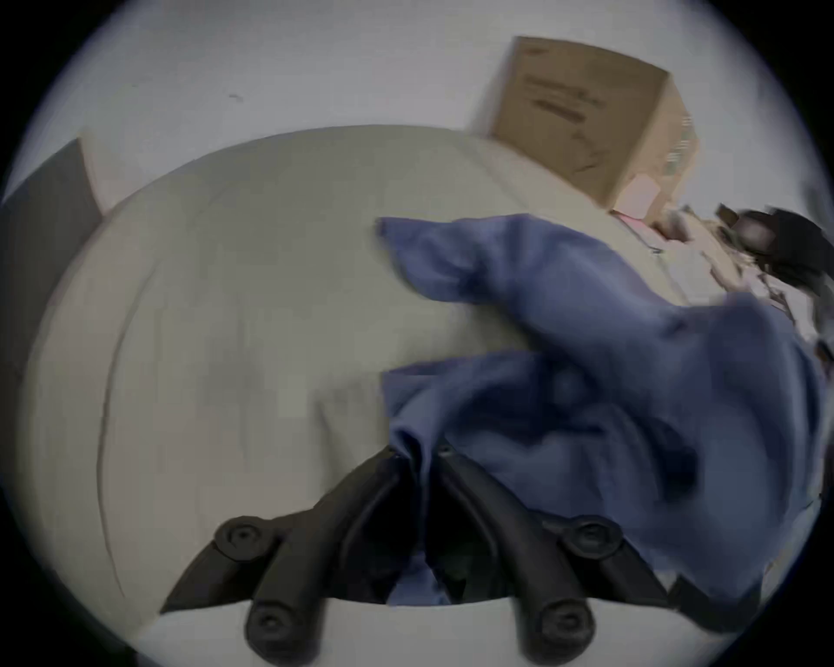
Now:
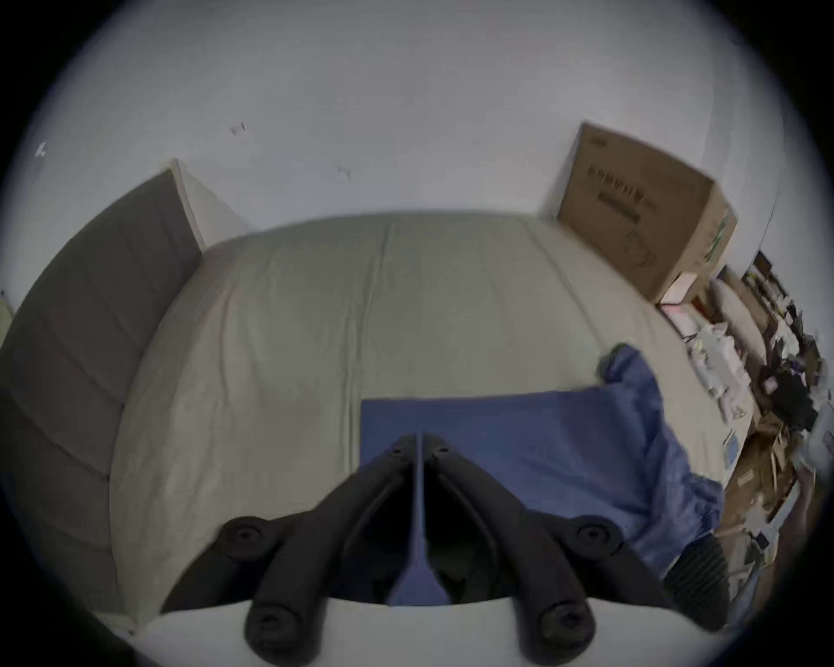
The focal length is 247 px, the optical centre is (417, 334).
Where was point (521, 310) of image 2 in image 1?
[404, 175]
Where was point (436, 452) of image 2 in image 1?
on the gripper
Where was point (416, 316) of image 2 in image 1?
[248, 195]
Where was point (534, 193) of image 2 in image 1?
[461, 108]
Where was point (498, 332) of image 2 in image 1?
[353, 193]
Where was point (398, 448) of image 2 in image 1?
on the gripper
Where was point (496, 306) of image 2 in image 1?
[365, 173]
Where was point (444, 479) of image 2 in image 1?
on the gripper
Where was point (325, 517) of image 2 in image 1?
on the gripper
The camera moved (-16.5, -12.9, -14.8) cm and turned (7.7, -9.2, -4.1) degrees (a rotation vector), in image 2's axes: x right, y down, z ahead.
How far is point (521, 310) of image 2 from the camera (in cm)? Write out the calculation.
Same point in image 1: (404, 175)
Lens distortion: too large to triangulate
Depth by eye ≈ 47.1 cm
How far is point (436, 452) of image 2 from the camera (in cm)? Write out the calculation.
Same point in image 1: it moves with the camera, so can't triangulate
Depth by eye ≈ 9.1 cm
